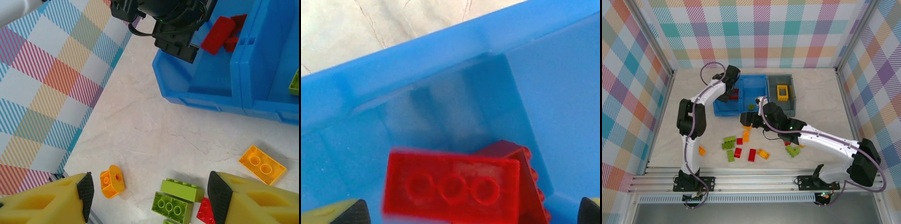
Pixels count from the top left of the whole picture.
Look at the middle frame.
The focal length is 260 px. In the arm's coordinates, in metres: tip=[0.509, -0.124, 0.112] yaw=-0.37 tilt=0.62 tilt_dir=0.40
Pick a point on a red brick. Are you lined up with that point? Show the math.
Red brick: at (452, 187)
Going straight down, the gripper lands at: (444, 190)
Error right in the image ≈ 0.004 m
Error up in the image ≈ 0.001 m
Image right, in the arm's axes = (cos(yaw), sin(yaw)) = (cos(-0.37), sin(-0.37)) = (0.932, -0.362)
Image up, in the arm's axes = (-sin(yaw), cos(yaw)) = (0.362, 0.932)
Move = error right × image right + error up × image up = 0.004 × (0.932, -0.362) + 0.001 × (0.362, 0.932) = (0.004, -0.001) m
Goal = tip + move = (0.509, -0.124) + (0.004, -0.001) = (0.513, -0.125) m
Distance to move = √(0.004² + (-0.001)²) = 0.004 m
Lined up (within 0.02 m)? 0.004 < 0.02, so yes
